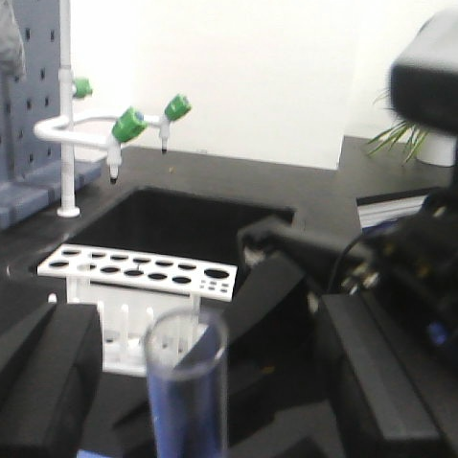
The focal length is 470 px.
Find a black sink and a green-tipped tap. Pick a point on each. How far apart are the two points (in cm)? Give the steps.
Black sink: pixel (175, 222), depth: about 116.8 cm
Green-tipped tap: pixel (122, 126), depth: about 74.0 cm
Difference across the image: about 16.9 cm
Depth difference = 116.8 - 74.0 = 42.8 cm
Total distance = sqrt(difference across the image^2 + depth difference^2) = sqrt(16.9^2 + 42.8^2) = 46.0 cm
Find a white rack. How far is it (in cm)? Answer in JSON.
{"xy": [136, 271], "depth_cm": 54.8}
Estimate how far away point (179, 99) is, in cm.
94.1
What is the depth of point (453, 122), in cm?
12.3
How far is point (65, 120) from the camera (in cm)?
88.7
